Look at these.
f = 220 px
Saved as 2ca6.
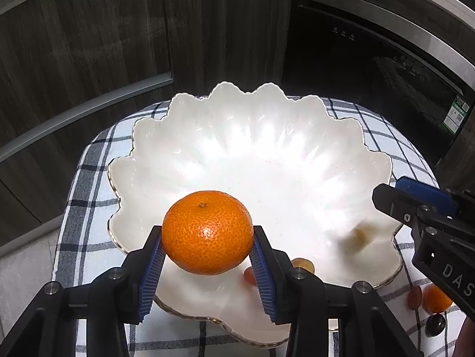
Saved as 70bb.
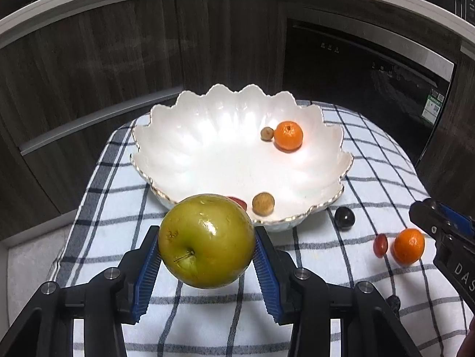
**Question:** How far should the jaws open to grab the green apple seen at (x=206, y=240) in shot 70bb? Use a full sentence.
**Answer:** From the image, the width of the green apple seen at (x=206, y=240) in shot 70bb is estimated at 4.4 centimetres.

